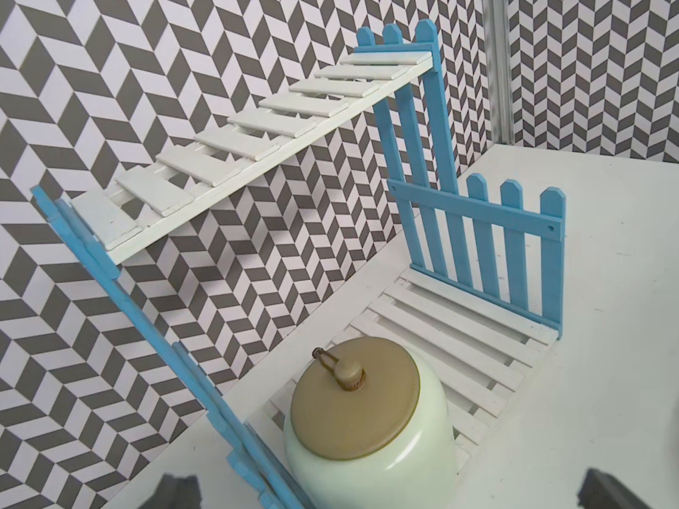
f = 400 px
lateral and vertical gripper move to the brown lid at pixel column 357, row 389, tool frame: left 9 millimetres, down 126 millimetres
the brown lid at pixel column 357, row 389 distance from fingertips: 203 millimetres
